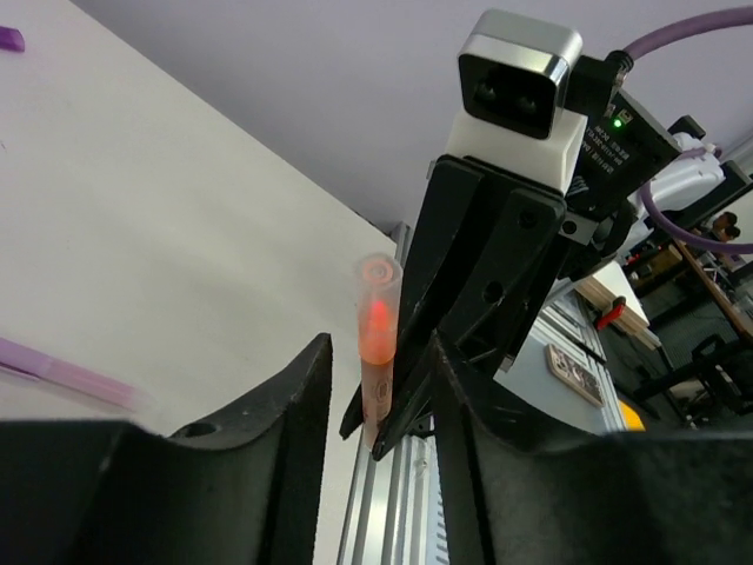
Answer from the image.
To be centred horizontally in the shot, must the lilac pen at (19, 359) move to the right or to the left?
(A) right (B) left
(A)
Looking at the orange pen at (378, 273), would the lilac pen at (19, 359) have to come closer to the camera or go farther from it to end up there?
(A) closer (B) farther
(A)
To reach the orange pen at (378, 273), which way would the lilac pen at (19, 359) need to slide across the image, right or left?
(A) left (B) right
(B)
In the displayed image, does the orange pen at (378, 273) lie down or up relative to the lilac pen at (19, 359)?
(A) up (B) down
(A)
